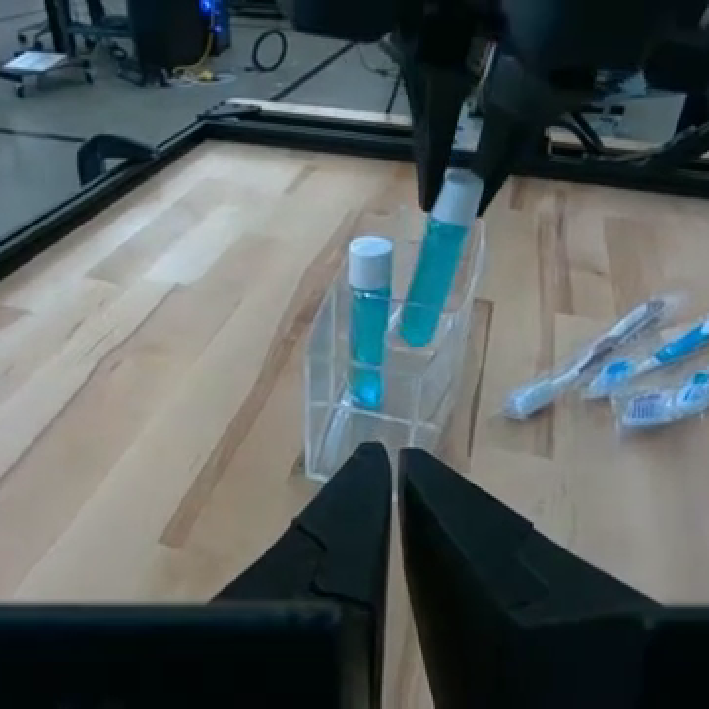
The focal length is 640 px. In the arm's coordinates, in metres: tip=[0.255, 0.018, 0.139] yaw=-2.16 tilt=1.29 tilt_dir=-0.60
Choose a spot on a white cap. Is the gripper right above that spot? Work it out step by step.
White cap: at (371, 262)
Where the gripper would land: below the picture
Gap right in the picture ≈ 0.008 m
Gap up in the picture ≈ 0.193 m
Picture right, in the arm's axes = (cos(yaw), sin(yaw)) = (cos(-2.16), sin(-2.16)) = (-0.556, -0.831)
Picture up, in the arm's axes = (-sin(yaw), cos(yaw)) = (0.831, -0.556)
Move = gap right × picture right + gap up × picture up = 0.008 × (-0.556, -0.831) + 0.193 × (0.831, -0.556) = (0.156, -0.114) m
Target = tip + move = (0.255, 0.018) + (0.156, -0.114) = (0.411, -0.096) m
Distance to move = √(0.156² + (-0.114)²) = 0.193 m
Lined up (within 0.02 m)? 0.193 ≥ 0.02, so no
